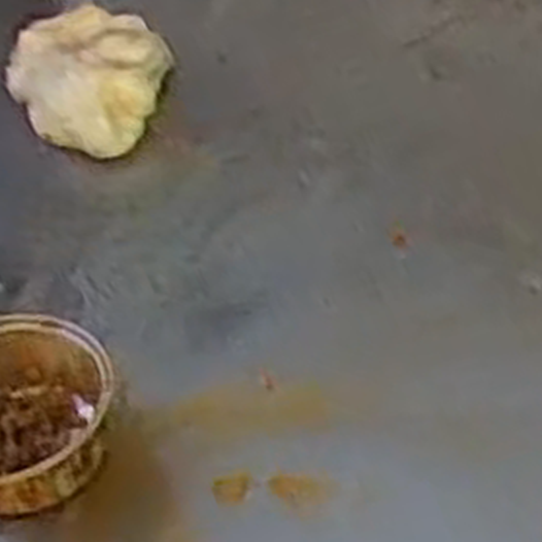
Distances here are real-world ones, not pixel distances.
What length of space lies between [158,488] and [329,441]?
81 millimetres

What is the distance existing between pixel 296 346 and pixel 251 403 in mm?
51

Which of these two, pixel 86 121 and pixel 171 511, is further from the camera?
pixel 86 121

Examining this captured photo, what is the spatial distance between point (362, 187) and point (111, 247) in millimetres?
128

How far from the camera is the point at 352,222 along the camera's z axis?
68.0 centimetres

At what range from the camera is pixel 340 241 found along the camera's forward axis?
67.4 centimetres

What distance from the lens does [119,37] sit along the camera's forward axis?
703 millimetres

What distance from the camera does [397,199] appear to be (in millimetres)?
692

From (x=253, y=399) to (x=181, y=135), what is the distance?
175 mm

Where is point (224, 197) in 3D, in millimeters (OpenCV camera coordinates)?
(-22, -35, 679)

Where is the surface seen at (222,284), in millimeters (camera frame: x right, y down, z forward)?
(-22, 7, 653)

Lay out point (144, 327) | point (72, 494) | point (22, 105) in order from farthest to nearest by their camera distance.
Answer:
point (22, 105)
point (144, 327)
point (72, 494)

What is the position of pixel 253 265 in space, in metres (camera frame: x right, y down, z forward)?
(-0.008, -0.003, 0.661)

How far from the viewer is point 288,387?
61.9 cm

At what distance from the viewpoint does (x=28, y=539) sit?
21.60 inches

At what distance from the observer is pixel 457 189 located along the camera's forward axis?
70.2 centimetres

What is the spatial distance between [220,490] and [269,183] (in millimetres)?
187

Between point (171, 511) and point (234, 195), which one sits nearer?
point (171, 511)

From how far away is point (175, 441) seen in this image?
568 mm

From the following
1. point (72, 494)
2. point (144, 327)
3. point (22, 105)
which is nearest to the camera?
point (72, 494)

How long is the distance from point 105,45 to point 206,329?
15.3 cm

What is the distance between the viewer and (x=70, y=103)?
0.684 metres
